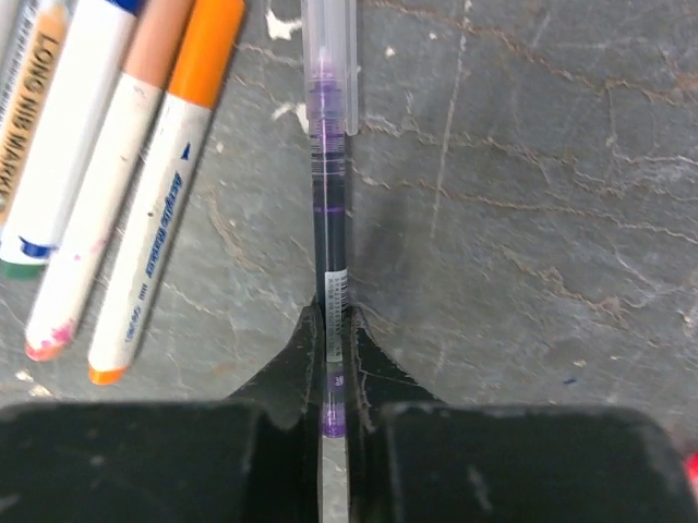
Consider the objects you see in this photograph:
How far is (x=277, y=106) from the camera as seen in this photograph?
0.448 ft

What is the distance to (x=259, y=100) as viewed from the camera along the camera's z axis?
136mm

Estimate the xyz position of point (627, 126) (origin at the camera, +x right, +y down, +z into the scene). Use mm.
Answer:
(83, -40, 141)

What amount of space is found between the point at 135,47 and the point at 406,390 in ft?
0.353

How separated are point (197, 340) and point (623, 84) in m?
0.153

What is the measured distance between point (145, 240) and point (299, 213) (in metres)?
0.046

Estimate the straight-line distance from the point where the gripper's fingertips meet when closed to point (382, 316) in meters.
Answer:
0.016

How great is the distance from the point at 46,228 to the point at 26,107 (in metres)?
0.033

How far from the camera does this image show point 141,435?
0.033 m

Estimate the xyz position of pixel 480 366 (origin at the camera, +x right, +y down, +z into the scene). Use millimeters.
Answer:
(45, 36, 161)

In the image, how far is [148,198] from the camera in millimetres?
134

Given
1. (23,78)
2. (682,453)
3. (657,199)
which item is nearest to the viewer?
(23,78)

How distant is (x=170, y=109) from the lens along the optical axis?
127 mm

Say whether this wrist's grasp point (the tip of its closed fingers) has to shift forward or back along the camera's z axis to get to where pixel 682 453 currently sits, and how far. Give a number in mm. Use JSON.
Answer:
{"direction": "forward", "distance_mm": 23}

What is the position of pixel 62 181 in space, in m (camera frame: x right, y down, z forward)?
(-0.077, -0.022, 0.125)

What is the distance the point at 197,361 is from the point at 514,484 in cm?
14.1

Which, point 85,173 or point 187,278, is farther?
point 187,278

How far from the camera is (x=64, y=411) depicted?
3.4cm

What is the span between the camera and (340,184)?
0.137 metres

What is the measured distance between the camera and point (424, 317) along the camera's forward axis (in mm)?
155

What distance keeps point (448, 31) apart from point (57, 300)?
0.455 ft

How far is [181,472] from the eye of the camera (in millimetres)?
31

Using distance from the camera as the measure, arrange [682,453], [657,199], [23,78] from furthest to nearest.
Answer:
[682,453] > [657,199] > [23,78]

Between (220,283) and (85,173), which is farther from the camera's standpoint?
(220,283)

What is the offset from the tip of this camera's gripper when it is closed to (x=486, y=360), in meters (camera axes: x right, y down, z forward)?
(0.051, 0.016, 0.011)

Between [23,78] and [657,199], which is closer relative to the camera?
[23,78]

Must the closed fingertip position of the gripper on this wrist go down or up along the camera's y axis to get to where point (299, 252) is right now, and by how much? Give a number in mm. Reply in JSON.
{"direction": "up", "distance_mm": 20}
